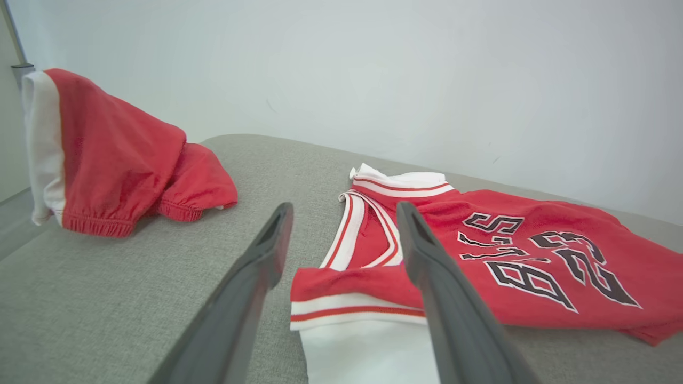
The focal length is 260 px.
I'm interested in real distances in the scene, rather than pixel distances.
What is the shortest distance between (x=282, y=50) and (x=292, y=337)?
549 mm

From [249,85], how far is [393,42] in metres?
0.328

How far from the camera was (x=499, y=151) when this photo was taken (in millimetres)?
582

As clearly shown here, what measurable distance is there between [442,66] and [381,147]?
207 millimetres

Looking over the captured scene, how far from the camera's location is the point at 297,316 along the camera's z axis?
0.158 meters

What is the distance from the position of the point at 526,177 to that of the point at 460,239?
45.9 centimetres

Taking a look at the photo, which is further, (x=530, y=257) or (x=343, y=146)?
(x=343, y=146)

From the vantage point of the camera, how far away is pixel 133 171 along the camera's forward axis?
215 millimetres

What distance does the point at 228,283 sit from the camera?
70 mm

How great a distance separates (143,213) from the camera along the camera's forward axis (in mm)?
234

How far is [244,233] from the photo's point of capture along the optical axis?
0.815 feet

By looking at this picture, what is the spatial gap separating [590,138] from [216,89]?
845mm

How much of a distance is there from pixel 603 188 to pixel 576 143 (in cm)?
14.4

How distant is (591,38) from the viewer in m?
0.468

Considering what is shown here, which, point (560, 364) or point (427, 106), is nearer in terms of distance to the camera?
point (560, 364)

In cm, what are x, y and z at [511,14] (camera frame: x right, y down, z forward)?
(32.6, -31.9, 47.2)

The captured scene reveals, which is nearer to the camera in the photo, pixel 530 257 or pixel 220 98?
pixel 530 257

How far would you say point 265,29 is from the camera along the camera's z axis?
54.0 cm

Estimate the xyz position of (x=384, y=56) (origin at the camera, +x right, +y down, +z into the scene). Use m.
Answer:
(0.093, -0.261, 0.532)

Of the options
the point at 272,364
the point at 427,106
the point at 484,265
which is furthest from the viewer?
the point at 427,106

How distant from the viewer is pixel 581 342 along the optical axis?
0.662ft

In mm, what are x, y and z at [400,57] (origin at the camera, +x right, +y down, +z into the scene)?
(127, -258, 529)

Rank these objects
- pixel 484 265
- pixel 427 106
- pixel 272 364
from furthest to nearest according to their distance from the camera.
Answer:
pixel 427 106 > pixel 484 265 > pixel 272 364
